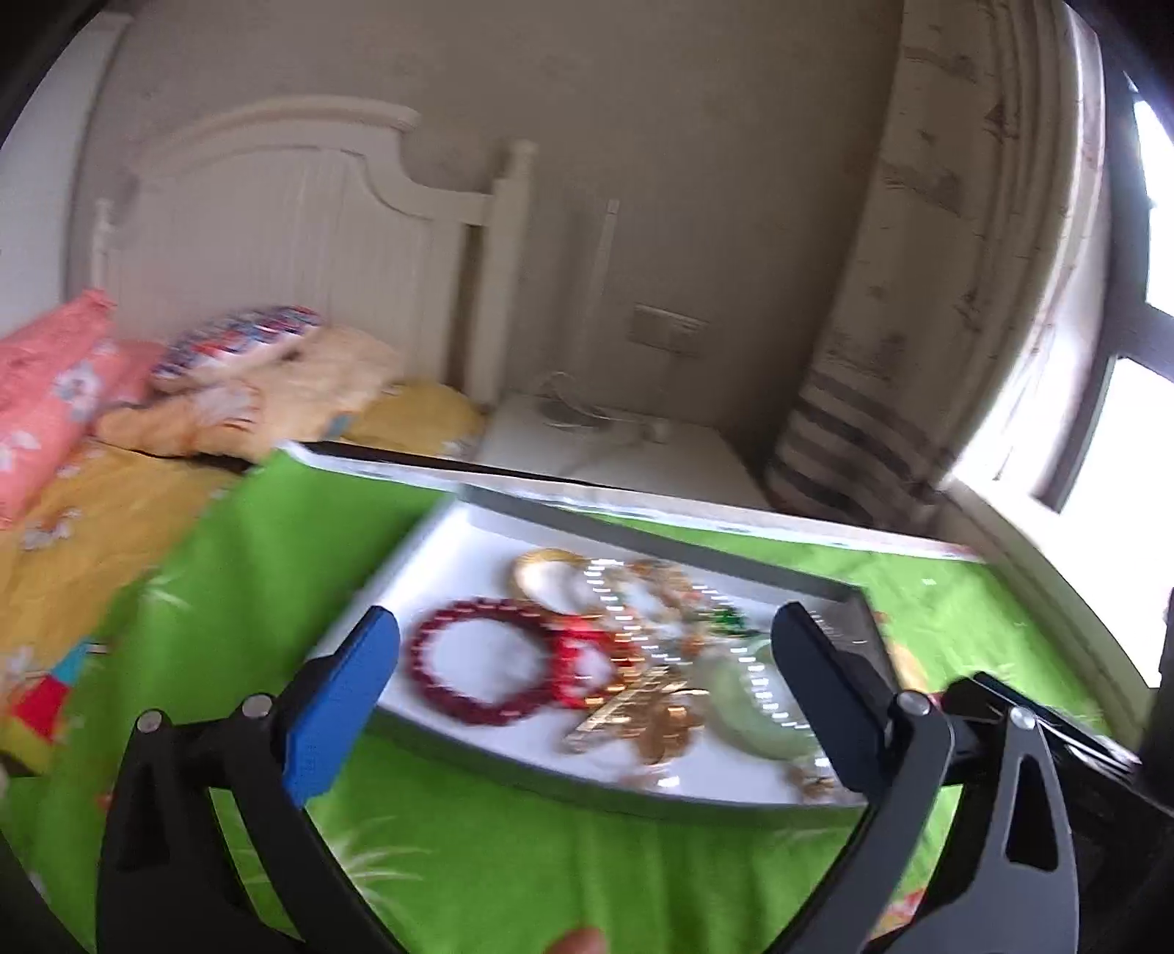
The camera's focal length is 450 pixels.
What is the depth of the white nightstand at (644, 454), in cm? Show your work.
Actual span ≈ 51.4 cm
Edge pixels: (488, 426), (748, 473)
Span in pixels = √((748 − 488)² + (473 − 426)²) = 264 px
Depth = focal length × actual span / span in pixels = 450 × 51.4 / 264 = 87.6 cm
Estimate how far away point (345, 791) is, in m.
0.130
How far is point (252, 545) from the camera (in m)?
0.223
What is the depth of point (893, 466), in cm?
66.5
